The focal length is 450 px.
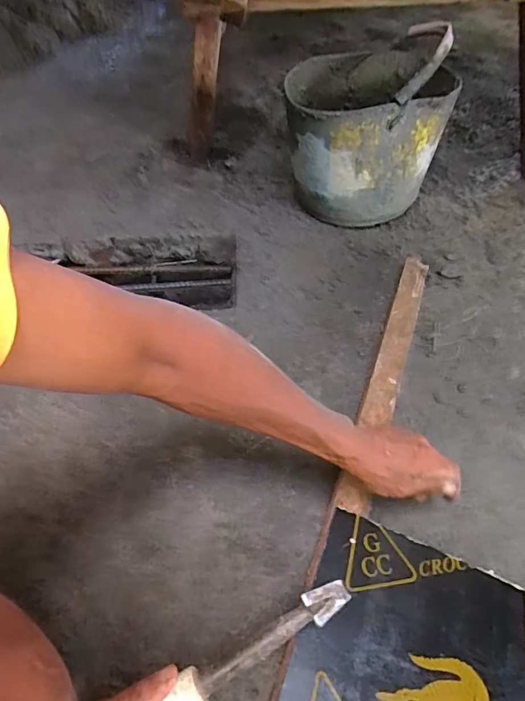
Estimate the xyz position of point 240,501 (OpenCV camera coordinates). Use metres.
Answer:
(-0.028, 0.196, 0.582)

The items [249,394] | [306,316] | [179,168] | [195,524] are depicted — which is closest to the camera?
[249,394]

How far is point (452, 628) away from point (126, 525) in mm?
387

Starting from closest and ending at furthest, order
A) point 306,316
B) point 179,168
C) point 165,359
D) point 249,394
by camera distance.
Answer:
point 165,359, point 249,394, point 306,316, point 179,168

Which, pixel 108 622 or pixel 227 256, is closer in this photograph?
pixel 108 622

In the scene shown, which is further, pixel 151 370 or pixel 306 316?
pixel 306 316

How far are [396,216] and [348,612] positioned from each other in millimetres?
752

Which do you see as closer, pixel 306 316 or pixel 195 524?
pixel 195 524

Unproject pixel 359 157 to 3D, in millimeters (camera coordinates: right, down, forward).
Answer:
(187, -371, 866)

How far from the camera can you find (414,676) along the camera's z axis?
43.4 centimetres

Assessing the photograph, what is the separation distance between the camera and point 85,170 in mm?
1026

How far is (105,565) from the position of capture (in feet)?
1.750

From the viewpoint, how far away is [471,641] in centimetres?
45.7

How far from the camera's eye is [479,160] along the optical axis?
1.061 metres

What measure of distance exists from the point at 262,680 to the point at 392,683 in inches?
5.19

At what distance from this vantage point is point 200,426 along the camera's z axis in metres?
0.647

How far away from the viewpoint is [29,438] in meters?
0.636

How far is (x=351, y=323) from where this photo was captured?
0.768 meters

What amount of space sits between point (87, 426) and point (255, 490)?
0.259 meters

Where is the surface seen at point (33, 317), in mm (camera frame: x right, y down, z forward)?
(-124, -18, 242)

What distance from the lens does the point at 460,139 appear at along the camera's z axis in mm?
1121

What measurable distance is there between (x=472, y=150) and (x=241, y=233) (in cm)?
61.7

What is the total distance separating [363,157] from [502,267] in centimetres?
33.7
